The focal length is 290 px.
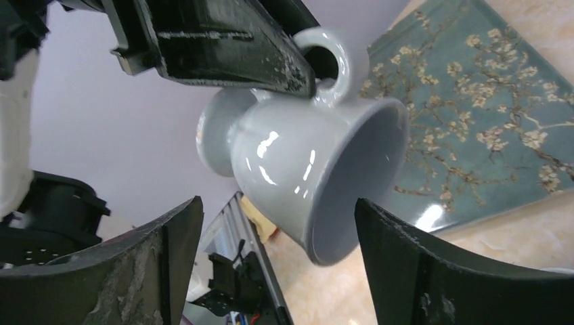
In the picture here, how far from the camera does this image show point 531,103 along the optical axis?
1.211ft

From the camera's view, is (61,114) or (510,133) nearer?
(510,133)

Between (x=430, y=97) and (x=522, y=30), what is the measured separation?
0.15 m

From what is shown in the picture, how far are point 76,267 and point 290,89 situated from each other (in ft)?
0.31

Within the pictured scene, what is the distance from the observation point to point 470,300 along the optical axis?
0.06 meters

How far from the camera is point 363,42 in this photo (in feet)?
2.32

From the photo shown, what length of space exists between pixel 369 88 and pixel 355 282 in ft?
1.24

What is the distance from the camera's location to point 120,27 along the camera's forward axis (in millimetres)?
134

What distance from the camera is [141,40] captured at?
14.0cm

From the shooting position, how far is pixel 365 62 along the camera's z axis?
11.5 cm

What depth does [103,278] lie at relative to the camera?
67 millimetres

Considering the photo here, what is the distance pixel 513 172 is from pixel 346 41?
0.36 metres

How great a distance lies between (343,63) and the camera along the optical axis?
0.11 m

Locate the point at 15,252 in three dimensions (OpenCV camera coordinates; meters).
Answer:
(-0.280, 0.091, 0.297)

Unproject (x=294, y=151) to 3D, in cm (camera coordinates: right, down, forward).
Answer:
(0.3, -0.5, 12.0)

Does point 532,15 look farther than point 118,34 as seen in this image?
Yes

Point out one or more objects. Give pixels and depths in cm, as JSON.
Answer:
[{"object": "mug", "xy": [304, 169], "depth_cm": 11.5}]
